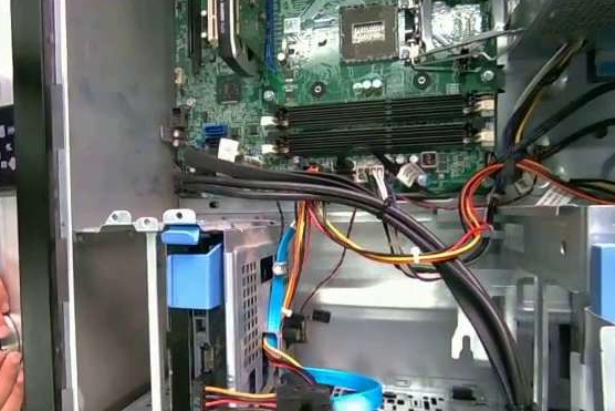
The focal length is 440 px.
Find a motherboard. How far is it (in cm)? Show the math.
Position in the image: (324, 64)
Edge pixels: (175, 69), (500, 76)
Apparent size = √((500 - 175)² + (76 - 69)²) = 325 px
Real size ≈ 24.5 cm
Depth = focal length · real size / apparent size = 440 · 24.5 / 325 = 33.2 cm
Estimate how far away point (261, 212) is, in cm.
35.6
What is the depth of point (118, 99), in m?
0.297
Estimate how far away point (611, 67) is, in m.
0.286
